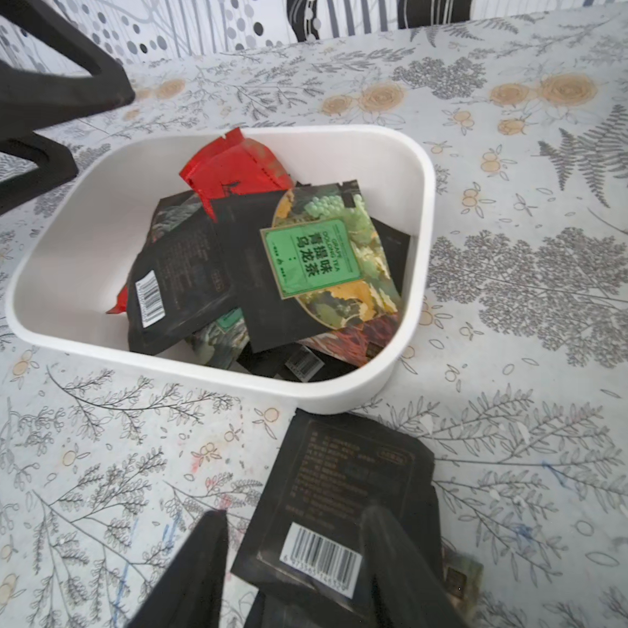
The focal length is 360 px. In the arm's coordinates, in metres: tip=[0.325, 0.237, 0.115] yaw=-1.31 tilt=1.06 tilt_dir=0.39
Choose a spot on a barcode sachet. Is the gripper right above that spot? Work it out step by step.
Barcode sachet: at (320, 491)
Where the gripper would land: (339, 550)
Offset right in the picture ≈ -0.009 m
Offset up in the picture ≈ 0.024 m
Picture right, in the arm's axes = (cos(yaw), sin(yaw)) = (cos(-1.31), sin(-1.31)) = (0.258, -0.966)
Picture up, in the arm's axes = (-sin(yaw), cos(yaw)) = (0.966, 0.258)
Move = offset right × picture right + offset up × picture up = -0.009 × (0.258, -0.966) + 0.024 × (0.966, 0.258) = (0.021, 0.015) m
Goal = tip + move = (0.325, 0.237) + (0.021, 0.015) = (0.346, 0.252) m
Length of the move = √(0.021² + 0.015²) = 0.026 m
Lined up (within 0.02 m)? 0.026 ≥ 0.02, so no
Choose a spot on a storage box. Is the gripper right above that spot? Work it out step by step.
Storage box: at (63, 262)
Where the gripper would land: (339, 550)
Offset right in the picture ≈ -0.175 m
Offset up in the picture ≈ 0.158 m
Picture right, in the arm's axes = (cos(yaw), sin(yaw)) = (cos(-1.31), sin(-1.31)) = (0.258, -0.966)
Picture up, in the arm's axes = (-sin(yaw), cos(yaw)) = (0.966, 0.258)
Move = offset right × picture right + offset up × picture up = -0.175 × (0.258, -0.966) + 0.158 × (0.966, 0.258) = (0.107, 0.210) m
Goal = tip + move = (0.325, 0.237) + (0.107, 0.210) = (0.432, 0.447) m
Length of the move = √(0.107² + 0.210²) = 0.236 m
Lined up (within 0.02 m)? 0.236 ≥ 0.02, so no
